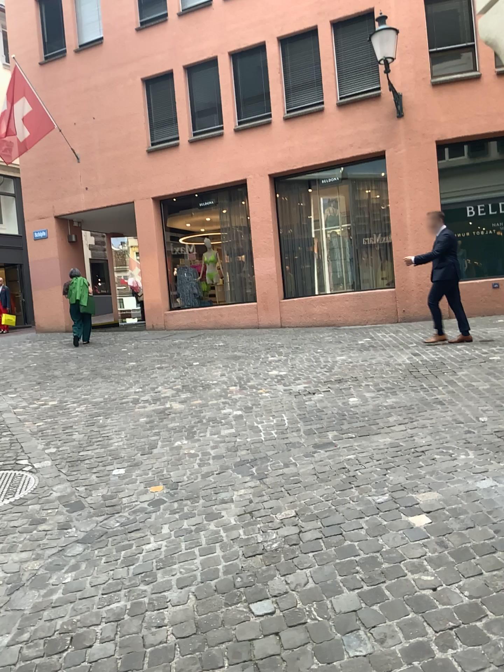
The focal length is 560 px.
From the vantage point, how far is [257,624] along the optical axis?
2.06m

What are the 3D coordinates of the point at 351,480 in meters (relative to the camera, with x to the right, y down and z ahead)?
(0.58, 0.87, 3.19)

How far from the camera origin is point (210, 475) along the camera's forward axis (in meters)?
3.65

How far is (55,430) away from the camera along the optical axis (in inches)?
196

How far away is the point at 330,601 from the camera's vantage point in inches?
83.6

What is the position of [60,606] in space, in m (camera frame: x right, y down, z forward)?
(-0.81, 1.18, 2.38)

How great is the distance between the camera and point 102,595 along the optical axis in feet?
7.91

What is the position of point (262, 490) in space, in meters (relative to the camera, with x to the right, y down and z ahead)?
(0.07, 0.94, 3.25)

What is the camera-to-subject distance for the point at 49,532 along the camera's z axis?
10.1 feet

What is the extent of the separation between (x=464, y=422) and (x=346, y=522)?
1.74m

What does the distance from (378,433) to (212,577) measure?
6.58 ft

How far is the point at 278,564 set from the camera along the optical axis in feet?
7.92

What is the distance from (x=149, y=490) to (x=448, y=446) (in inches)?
75.0

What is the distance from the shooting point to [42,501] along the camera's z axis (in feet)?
11.5

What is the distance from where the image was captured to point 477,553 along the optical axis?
7.43 feet

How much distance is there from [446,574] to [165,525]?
1462 mm
